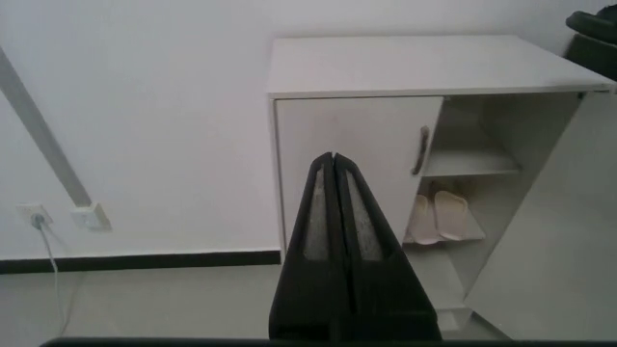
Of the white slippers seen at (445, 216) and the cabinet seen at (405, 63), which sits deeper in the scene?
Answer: white slippers
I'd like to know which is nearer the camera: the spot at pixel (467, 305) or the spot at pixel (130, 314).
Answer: spot at pixel (467, 305)
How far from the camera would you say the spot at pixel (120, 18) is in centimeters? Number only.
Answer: 57.9
